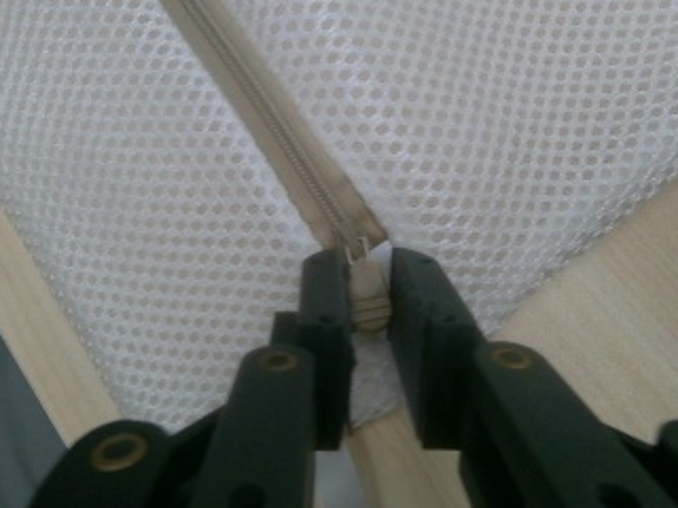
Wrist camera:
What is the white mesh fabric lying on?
A light wood-look surface.

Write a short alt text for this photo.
A black gripper closes around the pull tab of a beige zipper on white mesh fabric.

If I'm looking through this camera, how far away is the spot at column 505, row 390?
2.4 inches

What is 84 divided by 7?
It's 12.

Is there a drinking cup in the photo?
No, there isn't one.

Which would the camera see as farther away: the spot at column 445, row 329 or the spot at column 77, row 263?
the spot at column 77, row 263

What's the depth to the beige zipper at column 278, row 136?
4.6 inches

